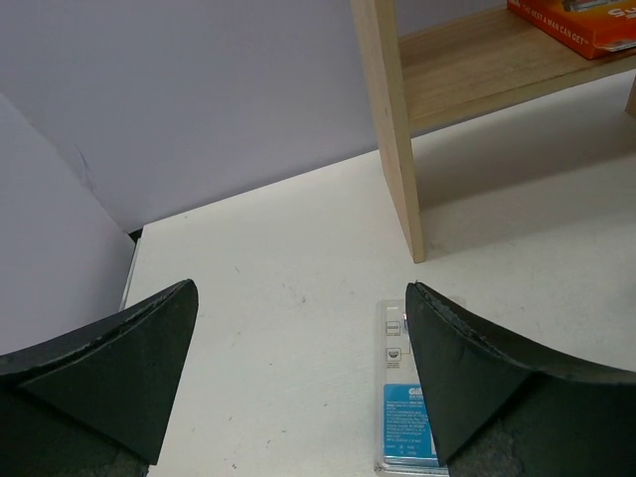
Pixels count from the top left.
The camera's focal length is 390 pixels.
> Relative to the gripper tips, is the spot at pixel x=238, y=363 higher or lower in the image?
The spot at pixel x=238, y=363 is lower in the image.
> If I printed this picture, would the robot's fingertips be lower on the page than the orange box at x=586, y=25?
Yes.
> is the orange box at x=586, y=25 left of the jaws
No
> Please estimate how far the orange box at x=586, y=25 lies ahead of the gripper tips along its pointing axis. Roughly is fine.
Something like 30 cm.
